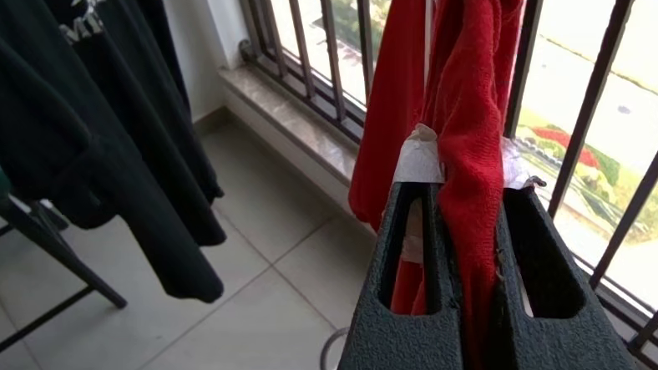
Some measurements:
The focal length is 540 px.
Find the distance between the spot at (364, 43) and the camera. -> About 124.1 centimeters.
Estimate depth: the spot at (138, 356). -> About 153.4 centimeters.
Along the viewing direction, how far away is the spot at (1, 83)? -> About 54.3 centimeters.
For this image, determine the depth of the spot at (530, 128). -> About 99.1 centimeters.
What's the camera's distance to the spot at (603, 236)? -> About 99.6 centimeters.
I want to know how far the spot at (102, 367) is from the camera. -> About 153.1 centimeters.
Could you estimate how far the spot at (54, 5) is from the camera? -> About 67.1 centimeters.
